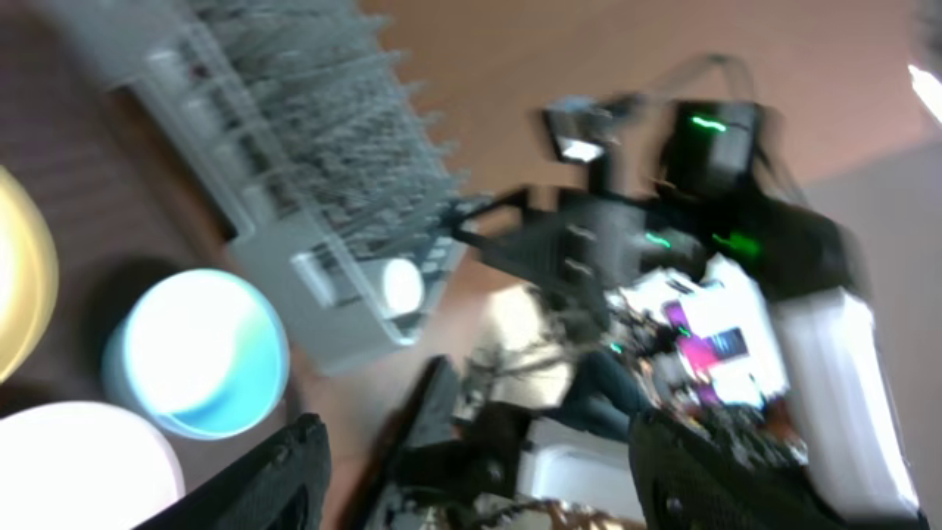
### Estimate the left/right move needed to align the gripper with the yellow plate at (27, 251).
Left 26.7 cm

### Along the approach direction, how far is the yellow plate at (27, 251) past the fingertips?
Roughly 18.6 cm

